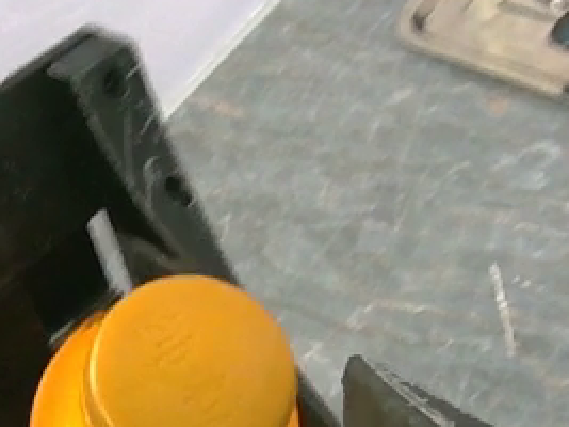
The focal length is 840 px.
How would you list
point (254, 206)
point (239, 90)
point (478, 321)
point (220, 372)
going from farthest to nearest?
point (239, 90), point (254, 206), point (478, 321), point (220, 372)

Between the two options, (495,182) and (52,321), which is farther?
(495,182)

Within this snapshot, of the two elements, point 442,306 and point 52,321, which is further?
point 442,306

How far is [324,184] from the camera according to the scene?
0.688 metres

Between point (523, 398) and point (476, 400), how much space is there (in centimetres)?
2.7

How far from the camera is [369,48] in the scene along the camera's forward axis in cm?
75.0

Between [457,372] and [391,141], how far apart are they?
202 millimetres

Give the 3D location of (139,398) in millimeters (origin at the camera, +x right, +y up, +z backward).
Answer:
(-26, -34, -149)

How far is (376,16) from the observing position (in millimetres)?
768

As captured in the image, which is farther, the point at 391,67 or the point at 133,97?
the point at 391,67

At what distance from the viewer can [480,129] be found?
0.660 m

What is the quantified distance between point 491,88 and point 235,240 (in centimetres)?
22.6

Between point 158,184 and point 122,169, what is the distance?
0.46 inches

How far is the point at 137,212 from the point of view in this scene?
0.712 feet

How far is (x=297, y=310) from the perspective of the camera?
24.88 inches

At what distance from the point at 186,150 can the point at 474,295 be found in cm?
30.6

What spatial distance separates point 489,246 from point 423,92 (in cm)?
15.5

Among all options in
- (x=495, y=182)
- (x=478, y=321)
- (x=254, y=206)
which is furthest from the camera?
(x=254, y=206)

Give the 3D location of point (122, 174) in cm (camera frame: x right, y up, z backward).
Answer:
(-4.2, 1.0, -21.2)

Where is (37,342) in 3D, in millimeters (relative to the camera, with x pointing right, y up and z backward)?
(-70, -37, -229)

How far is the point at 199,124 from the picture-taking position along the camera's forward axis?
30.89 inches

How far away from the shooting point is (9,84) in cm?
20.2

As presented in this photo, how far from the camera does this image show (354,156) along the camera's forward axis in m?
0.691
